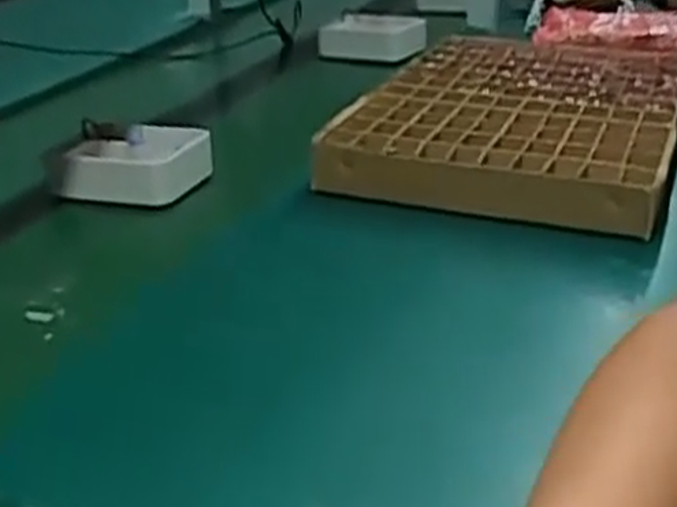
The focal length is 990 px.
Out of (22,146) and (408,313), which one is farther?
(22,146)

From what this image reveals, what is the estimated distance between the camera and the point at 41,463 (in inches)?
26.04

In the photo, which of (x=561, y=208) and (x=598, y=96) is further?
(x=598, y=96)

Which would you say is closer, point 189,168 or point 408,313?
point 408,313

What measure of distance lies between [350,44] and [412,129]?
0.43m

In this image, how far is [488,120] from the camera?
2.879 ft

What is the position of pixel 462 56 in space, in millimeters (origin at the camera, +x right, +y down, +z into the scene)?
(138, -218, 1092)

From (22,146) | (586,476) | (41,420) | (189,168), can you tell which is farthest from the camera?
(22,146)

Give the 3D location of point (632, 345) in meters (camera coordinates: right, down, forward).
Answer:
(0.119, 0.037, 0.396)

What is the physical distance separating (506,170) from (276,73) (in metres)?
0.66

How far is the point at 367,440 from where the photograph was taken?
2.184 feet

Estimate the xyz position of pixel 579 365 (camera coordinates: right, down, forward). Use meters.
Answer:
(0.166, 0.077, 0.677)

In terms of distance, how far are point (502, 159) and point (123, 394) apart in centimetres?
34.0

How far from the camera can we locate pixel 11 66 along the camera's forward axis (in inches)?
50.01

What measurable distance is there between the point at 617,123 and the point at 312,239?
0.31 m

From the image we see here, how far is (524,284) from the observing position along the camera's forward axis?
726mm

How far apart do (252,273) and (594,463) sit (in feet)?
1.33

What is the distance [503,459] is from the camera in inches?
25.78

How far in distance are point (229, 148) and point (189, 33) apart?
22.6 centimetres

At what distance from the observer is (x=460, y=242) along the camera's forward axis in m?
0.78

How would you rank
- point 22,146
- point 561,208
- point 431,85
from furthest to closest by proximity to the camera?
point 22,146 > point 431,85 > point 561,208

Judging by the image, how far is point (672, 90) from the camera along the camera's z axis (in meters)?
0.96

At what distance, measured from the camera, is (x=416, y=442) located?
0.66 metres
